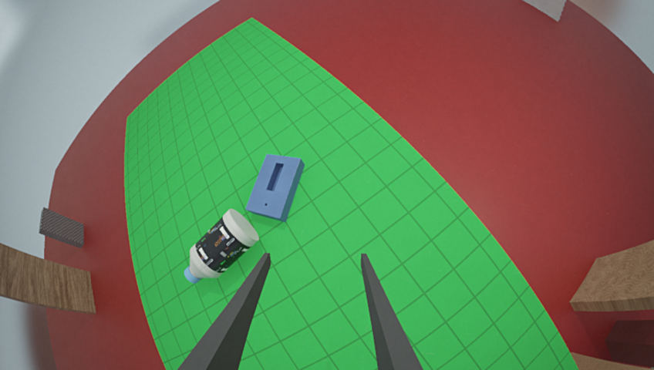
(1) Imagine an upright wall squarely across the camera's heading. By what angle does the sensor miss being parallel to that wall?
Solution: about 63°
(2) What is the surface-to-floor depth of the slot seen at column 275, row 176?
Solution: about 18 mm
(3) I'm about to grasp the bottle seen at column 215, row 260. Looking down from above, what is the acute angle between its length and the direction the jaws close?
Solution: about 41°
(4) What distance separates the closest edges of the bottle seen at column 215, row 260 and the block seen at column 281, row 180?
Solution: about 13 mm
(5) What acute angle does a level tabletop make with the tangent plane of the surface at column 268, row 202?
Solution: about 2°
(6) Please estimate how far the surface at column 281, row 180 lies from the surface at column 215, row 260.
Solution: about 165 mm
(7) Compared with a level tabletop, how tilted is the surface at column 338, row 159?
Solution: about 0°
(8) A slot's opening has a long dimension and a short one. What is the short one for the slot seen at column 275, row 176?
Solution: about 16 mm
